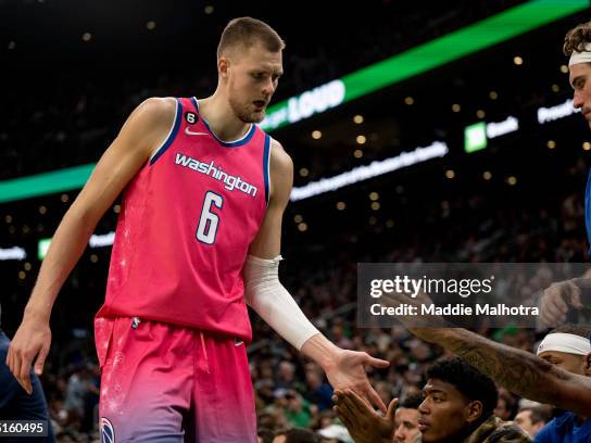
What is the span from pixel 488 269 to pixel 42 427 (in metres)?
3.67

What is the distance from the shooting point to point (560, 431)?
4231 millimetres

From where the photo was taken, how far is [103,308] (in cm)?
289

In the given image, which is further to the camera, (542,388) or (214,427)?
(542,388)

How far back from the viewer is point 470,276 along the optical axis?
3.33 metres

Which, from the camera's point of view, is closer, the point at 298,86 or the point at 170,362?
the point at 170,362

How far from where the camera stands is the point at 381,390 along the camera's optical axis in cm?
1096

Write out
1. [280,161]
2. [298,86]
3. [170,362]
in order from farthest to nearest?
1. [298,86]
2. [280,161]
3. [170,362]

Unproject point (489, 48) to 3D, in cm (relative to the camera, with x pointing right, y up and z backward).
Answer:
(352, 314, -1597)

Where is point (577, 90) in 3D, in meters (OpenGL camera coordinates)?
(1.01, 0.47, -3.15)

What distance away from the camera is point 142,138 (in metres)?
2.93

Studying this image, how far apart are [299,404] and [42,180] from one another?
1642 centimetres

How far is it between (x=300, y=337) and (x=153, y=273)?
58cm

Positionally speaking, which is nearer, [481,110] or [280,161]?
[280,161]

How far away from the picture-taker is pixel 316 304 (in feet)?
67.3

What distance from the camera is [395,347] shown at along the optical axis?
41.5ft

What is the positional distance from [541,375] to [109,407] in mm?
1666

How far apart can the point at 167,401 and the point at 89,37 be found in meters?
26.5

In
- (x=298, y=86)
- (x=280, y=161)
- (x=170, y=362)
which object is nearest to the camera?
(x=170, y=362)

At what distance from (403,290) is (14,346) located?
1.38 m

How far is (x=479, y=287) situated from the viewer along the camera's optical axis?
10.8 ft

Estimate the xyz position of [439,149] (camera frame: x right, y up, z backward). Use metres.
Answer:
(2.94, 1.48, -17.99)

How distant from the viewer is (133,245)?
9.54ft
